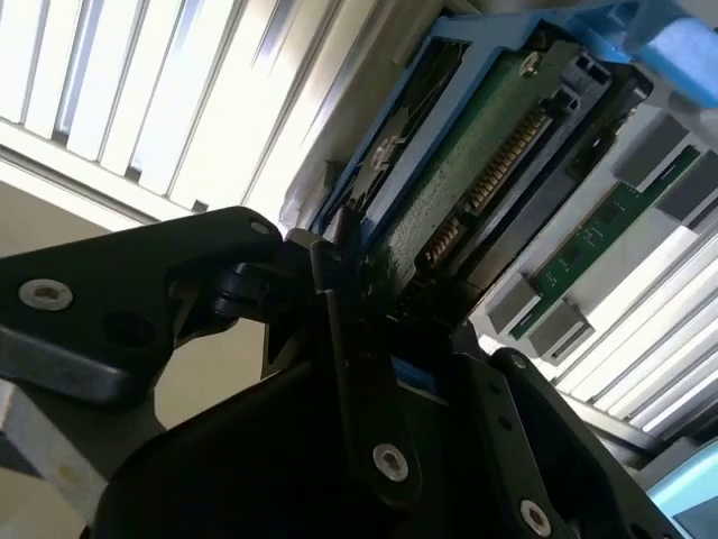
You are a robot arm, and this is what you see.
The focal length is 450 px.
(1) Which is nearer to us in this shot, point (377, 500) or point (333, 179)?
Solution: Point (377, 500)
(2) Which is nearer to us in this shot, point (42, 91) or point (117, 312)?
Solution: Point (117, 312)
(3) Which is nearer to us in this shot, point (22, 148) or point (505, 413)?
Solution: Point (505, 413)
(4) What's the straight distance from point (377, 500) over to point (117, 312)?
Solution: Approx. 4.9 centimeters
